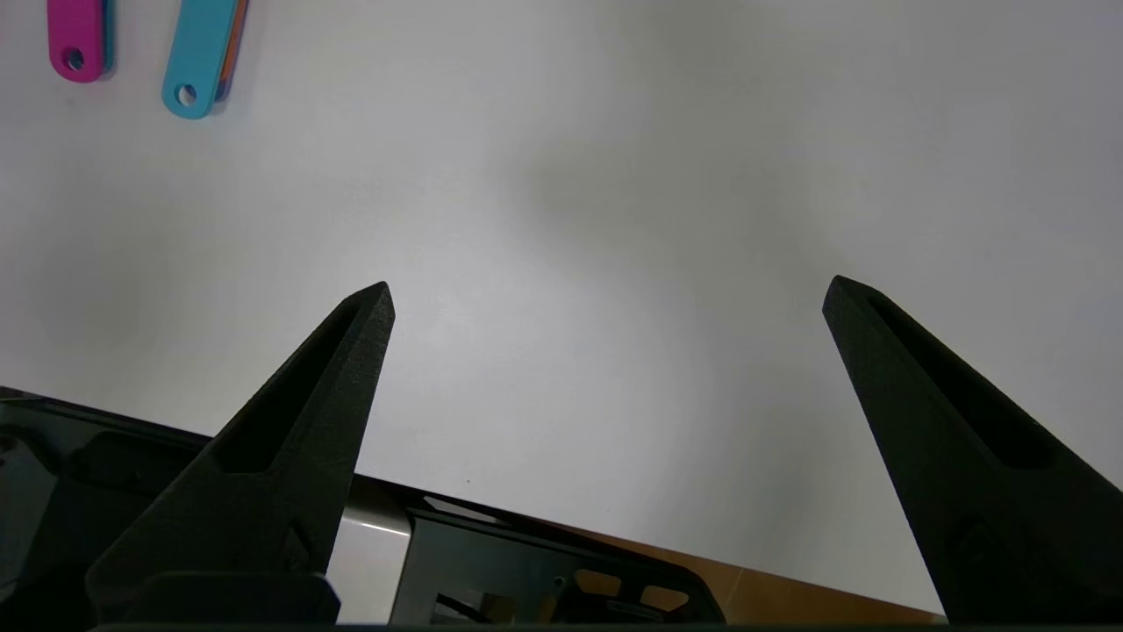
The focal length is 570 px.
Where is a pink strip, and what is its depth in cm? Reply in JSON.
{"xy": [75, 29], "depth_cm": 23.6}
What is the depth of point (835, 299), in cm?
12.2
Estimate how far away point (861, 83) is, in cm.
26.4
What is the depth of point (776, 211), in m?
0.275
